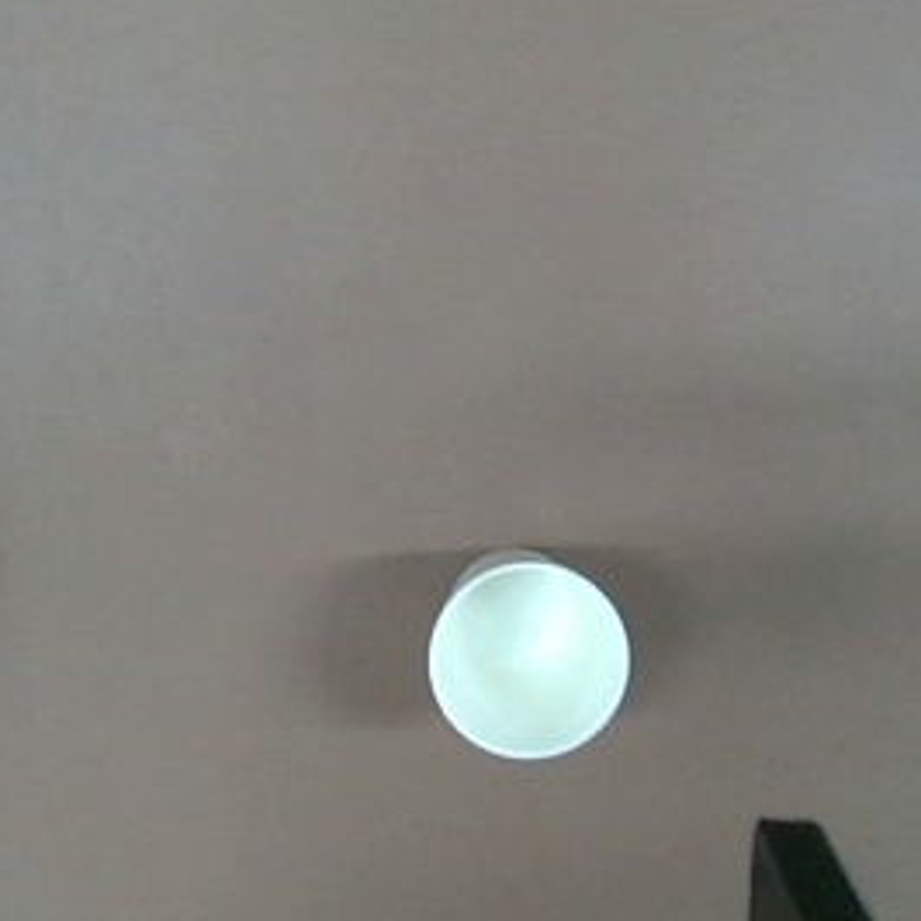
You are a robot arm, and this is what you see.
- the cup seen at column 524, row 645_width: 3.0 inches
